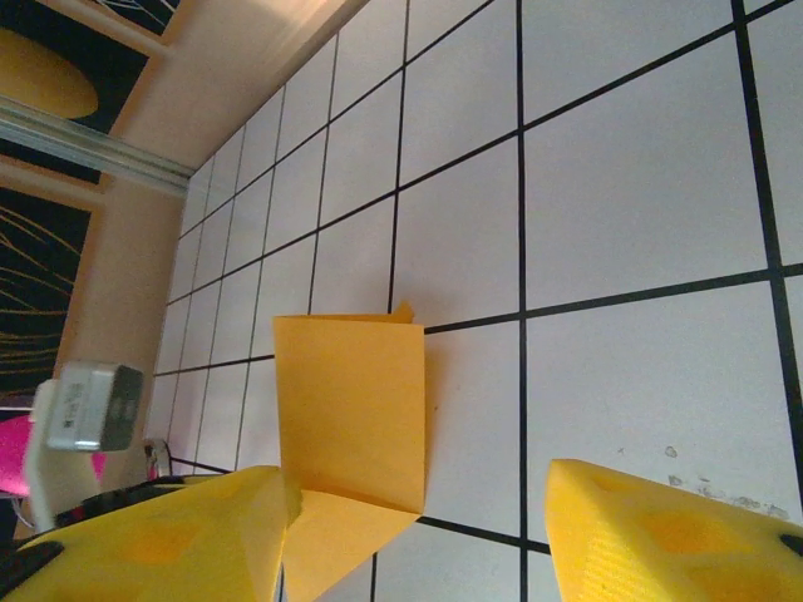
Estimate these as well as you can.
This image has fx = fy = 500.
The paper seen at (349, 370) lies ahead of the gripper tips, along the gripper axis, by 15.4 cm.
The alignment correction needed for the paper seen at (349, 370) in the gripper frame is 3.0 cm to the left and 7.7 cm down.
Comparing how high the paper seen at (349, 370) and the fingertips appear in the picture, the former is higher.
